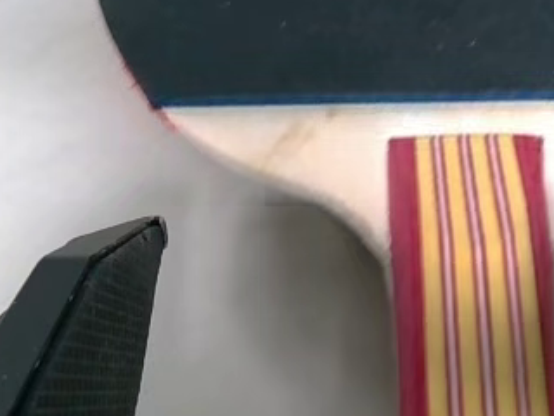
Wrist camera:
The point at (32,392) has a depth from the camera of 64 millimeters.
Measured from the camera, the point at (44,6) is 147 millimeters away.
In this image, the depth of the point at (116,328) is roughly 84 millimeters.
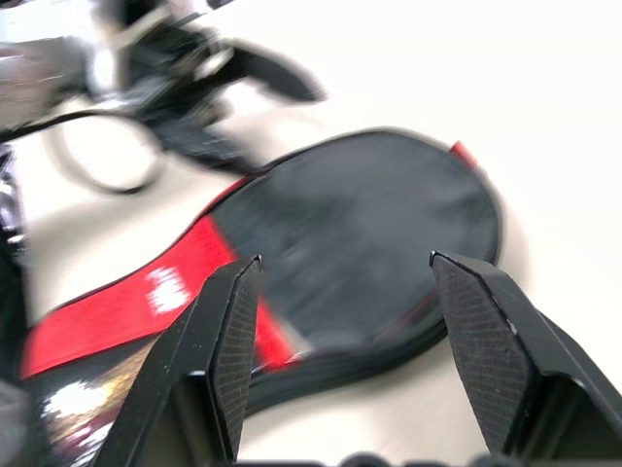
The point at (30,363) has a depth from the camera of 216 millimeters.
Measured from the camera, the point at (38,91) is 249 millimeters away.
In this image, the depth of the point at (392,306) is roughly 193 millimeters.
